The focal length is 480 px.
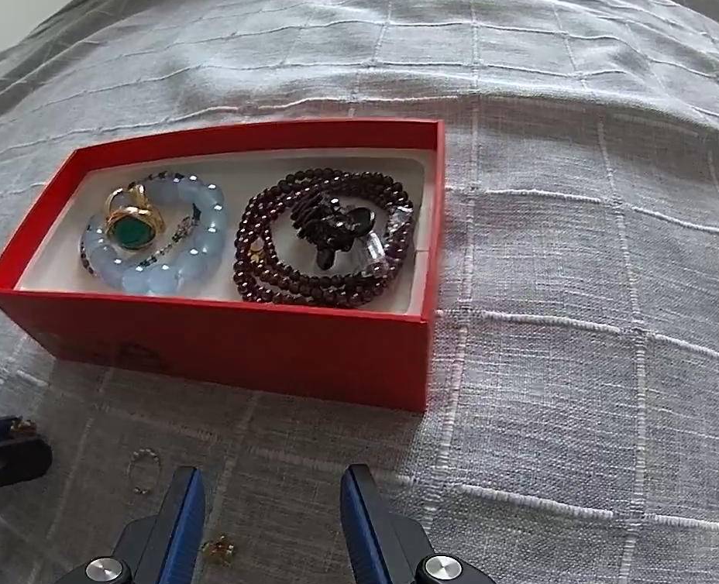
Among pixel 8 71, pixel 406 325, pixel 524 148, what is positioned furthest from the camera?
pixel 8 71

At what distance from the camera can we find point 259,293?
152 mm

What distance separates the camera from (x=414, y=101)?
26.5 centimetres

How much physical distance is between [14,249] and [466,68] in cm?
28.8

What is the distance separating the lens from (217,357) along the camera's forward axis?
158 mm

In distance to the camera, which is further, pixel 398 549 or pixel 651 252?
pixel 651 252

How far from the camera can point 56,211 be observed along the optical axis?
19.4cm

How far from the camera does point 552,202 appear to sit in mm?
211

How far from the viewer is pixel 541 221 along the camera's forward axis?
20.7 cm

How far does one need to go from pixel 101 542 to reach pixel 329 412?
4.03 inches

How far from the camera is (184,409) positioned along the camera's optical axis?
17.3 centimetres

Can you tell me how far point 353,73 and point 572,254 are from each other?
184mm

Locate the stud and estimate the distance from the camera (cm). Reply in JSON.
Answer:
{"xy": [219, 545], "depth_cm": 14.1}

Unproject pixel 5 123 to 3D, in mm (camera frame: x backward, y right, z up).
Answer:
(-413, -389, 213)

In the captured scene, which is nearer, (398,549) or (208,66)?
(398,549)

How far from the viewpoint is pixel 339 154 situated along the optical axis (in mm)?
186

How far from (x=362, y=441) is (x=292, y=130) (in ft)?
0.403

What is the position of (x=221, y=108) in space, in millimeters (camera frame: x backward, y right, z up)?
(-300, -88, 127)
